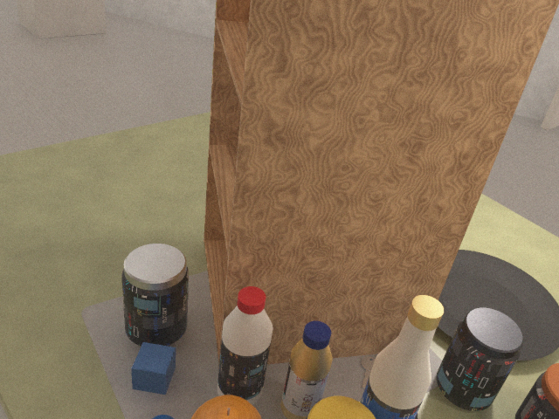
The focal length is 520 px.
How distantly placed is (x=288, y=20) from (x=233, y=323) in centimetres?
31.9

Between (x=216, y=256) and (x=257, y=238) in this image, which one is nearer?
(x=257, y=238)

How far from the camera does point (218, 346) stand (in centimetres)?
70.0

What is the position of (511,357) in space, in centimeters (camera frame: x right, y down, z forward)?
(27.6, 17.7, 60.8)

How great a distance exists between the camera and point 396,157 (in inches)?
21.06

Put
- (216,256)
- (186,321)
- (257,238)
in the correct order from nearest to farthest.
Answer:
(257,238) → (186,321) → (216,256)

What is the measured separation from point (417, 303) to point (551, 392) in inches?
9.67

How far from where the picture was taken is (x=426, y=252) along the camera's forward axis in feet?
2.055

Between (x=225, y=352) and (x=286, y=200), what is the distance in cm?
19.0

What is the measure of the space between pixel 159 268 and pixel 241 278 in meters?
0.116

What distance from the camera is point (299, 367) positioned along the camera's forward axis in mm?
576

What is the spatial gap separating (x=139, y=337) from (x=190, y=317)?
0.282 ft

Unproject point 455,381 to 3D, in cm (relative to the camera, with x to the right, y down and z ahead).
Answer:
(22.3, 21.8, 65.0)

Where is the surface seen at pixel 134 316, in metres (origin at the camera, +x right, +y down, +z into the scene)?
(-0.180, 0.133, 0.660)

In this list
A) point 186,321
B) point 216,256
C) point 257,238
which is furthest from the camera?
point 216,256

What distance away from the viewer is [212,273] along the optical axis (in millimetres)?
813

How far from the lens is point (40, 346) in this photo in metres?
0.678

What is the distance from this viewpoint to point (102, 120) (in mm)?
2482

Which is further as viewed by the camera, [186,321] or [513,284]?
[513,284]

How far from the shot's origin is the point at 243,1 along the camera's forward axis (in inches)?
26.15

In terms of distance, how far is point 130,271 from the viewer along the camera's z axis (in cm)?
63.5

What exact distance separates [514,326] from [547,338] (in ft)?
0.608
